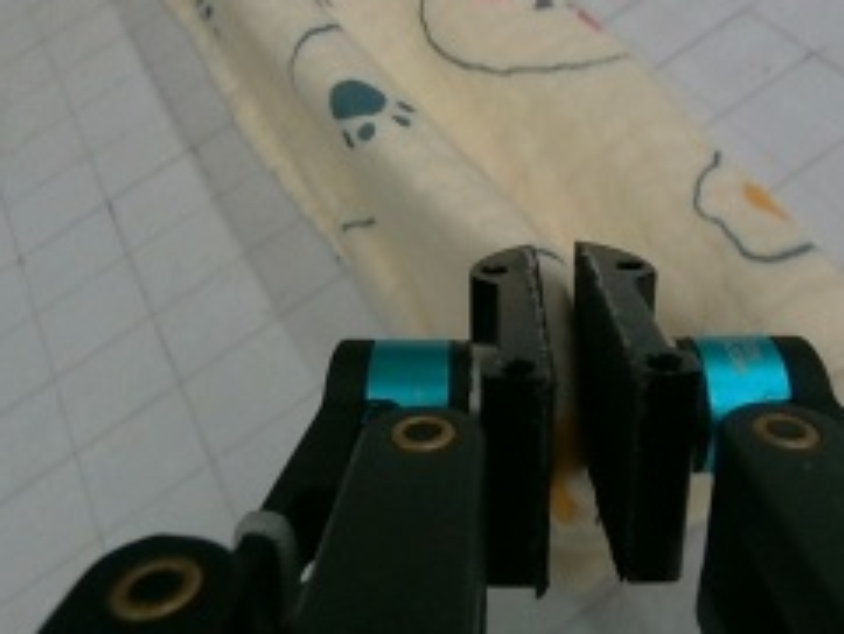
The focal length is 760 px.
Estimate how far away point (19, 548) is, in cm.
14.0
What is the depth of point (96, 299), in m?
0.17
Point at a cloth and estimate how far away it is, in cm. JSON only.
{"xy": [544, 166], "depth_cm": 14.1}
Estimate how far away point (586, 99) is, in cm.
14.0
